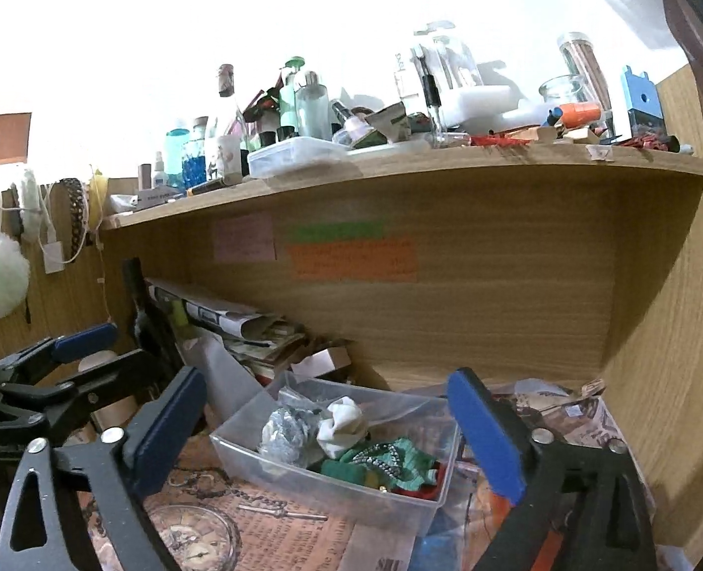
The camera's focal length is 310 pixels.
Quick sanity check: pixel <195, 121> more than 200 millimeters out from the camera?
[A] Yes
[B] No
A
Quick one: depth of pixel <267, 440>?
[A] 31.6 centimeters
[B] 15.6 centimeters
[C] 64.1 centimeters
A
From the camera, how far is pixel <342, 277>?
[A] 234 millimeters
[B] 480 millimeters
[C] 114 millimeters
B
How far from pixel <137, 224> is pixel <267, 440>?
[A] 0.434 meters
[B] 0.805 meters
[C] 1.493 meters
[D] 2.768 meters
A
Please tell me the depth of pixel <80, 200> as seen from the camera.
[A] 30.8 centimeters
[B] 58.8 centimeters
A
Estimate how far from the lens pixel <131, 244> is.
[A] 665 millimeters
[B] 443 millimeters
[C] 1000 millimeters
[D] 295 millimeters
B
